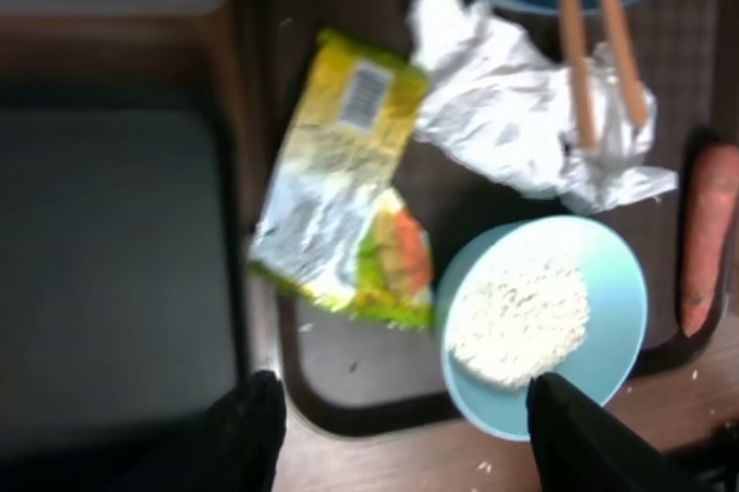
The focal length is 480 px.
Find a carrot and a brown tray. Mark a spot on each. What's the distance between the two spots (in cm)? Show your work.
Carrot: pixel (716, 182), depth ≈ 28.9 cm
Brown tray: pixel (360, 367), depth ≈ 26.3 cm
Gap across the image ≈ 23.9 cm
Depth gap = 28.9 − 26.3 = 2.6 cm
Distance = √(gap across the image² + depth gap²) = √(23.9² + 2.6²) = 24.0 cm
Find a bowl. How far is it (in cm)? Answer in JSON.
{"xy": [595, 367], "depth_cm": 27.0}
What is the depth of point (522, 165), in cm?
24.5
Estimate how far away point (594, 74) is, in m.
0.228
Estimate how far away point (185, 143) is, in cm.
21.7
